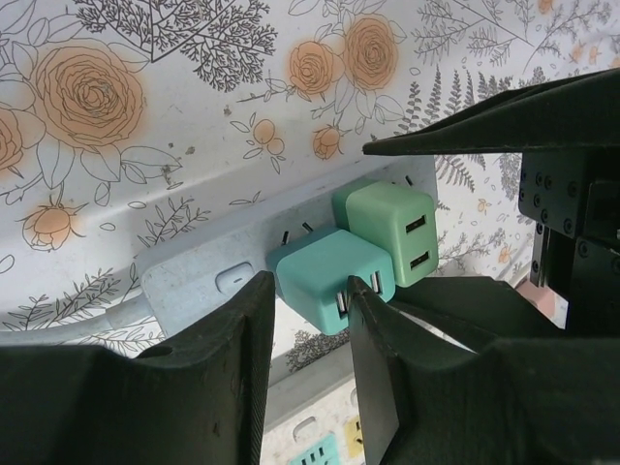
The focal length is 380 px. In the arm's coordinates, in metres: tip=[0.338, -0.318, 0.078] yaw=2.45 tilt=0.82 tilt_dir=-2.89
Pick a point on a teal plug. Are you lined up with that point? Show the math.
Teal plug: at (315, 266)
Going straight down, the gripper lands at: (300, 276)
Offset right in the picture ≈ 0.007 m
Offset up in the picture ≈ 0.002 m
Picture right, in the arm's axes = (cos(yaw), sin(yaw)) = (cos(2.45), sin(2.45)) = (-0.770, 0.638)
Picture up, in the arm's axes = (-sin(yaw), cos(yaw)) = (-0.638, -0.770)
Move = offset right · picture right + offset up · picture up = 0.007 · (-0.770, 0.638) + 0.002 · (-0.638, -0.770) = (-0.007, 0.003) m
Goal = tip + move = (0.338, -0.318) + (-0.007, 0.003) = (0.331, -0.315) m
Distance to move = √((-0.007)² + 0.003²) = 0.008 m
Lined up (within 0.02 m)? 0.008 < 0.02, so yes
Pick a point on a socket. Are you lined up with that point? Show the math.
Socket: at (203, 276)
Going straight down, the gripper lands at: (300, 276)
Offset right in the picture ≈ -0.031 m
Offset up in the picture ≈ -0.005 m
Picture right, in the arm's axes = (cos(yaw), sin(yaw)) = (cos(2.45), sin(2.45)) = (-0.770, 0.638)
Picture up, in the arm's axes = (-sin(yaw), cos(yaw)) = (-0.638, -0.770)
Move = offset right · picture right + offset up · picture up = -0.031 · (-0.770, 0.638) + (-0.005) · (-0.638, -0.770) = (0.027, -0.016) m
Goal = tip + move = (0.338, -0.318) + (0.027, -0.016) = (0.365, -0.334) m
Distance to move = √(0.027² + (-0.016)²) = 0.031 m
Lined up (within 0.02 m)? 0.031 ≥ 0.02, so no
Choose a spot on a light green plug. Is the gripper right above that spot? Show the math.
Light green plug: at (387, 229)
Going straight down, the gripper lands at: (300, 276)
Offset right in the picture ≈ 0.036 m
Offset up in the picture ≈ 0.018 m
Picture right, in the arm's axes = (cos(yaw), sin(yaw)) = (cos(2.45), sin(2.45)) = (-0.770, 0.638)
Picture up, in the arm's axes = (-sin(yaw), cos(yaw)) = (-0.638, -0.770)
Move = offset right · picture right + offset up · picture up = 0.036 · (-0.770, 0.638) + 0.018 · (-0.638, -0.770) = (-0.039, 0.009) m
Goal = tip + move = (0.338, -0.318) + (-0.039, 0.009) = (0.299, -0.309) m
Distance to move = √((-0.039)² + 0.009²) = 0.040 m
Lined up (within 0.02 m)? 0.040 ≥ 0.02, so no
